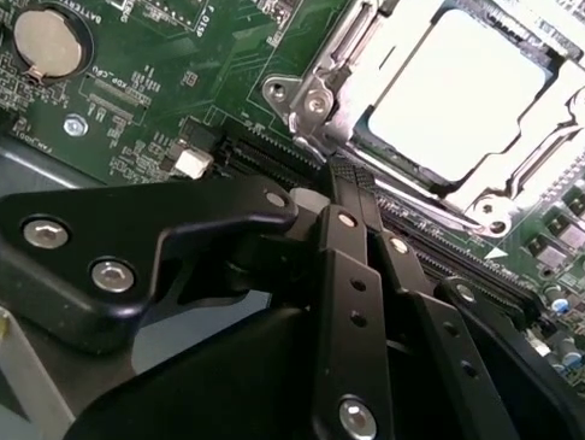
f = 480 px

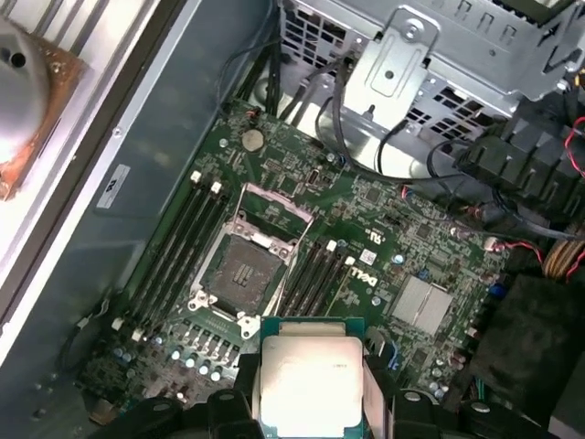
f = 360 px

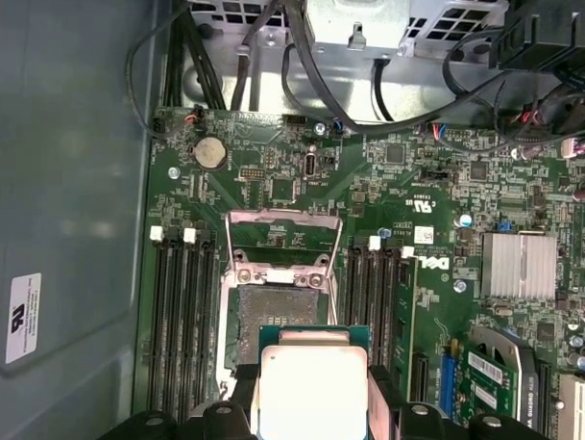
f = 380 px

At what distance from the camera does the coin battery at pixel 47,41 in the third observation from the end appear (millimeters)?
Roughly 144 millimeters
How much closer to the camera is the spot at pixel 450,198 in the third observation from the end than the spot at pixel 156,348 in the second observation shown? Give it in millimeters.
170 millimeters
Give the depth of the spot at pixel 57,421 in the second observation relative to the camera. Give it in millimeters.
Roughly 251 millimeters
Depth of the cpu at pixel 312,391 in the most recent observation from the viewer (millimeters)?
Roughly 147 millimeters
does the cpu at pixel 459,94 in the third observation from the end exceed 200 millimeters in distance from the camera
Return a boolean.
False
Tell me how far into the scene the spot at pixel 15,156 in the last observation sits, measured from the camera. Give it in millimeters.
Roughly 124 millimeters
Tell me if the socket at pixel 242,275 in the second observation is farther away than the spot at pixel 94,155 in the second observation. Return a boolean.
True
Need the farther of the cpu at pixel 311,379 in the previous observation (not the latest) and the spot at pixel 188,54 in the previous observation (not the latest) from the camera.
The spot at pixel 188,54 in the previous observation (not the latest)
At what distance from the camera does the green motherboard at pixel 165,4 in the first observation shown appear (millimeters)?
Roughly 142 millimeters
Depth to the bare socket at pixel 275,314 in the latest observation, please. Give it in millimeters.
Roughly 248 millimeters
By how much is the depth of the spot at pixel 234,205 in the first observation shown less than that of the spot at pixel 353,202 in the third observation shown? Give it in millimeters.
152 millimeters
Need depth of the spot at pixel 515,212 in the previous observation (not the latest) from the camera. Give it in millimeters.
Roughly 271 millimeters
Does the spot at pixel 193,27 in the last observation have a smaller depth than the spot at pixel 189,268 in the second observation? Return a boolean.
True
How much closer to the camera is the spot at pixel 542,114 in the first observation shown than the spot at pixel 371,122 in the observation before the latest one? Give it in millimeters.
117 millimeters
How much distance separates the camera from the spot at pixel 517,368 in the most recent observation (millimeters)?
Roughly 186 millimeters
